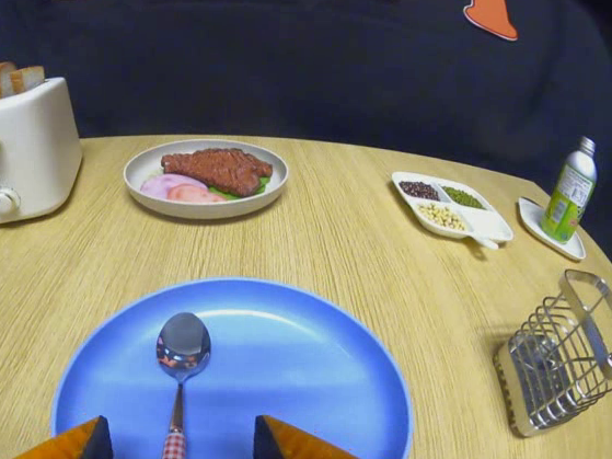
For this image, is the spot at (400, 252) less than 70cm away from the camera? Yes
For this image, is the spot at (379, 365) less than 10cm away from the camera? No
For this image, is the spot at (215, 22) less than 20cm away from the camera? No
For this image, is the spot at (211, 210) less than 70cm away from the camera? Yes
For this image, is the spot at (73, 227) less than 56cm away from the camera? Yes
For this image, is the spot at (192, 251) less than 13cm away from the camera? No
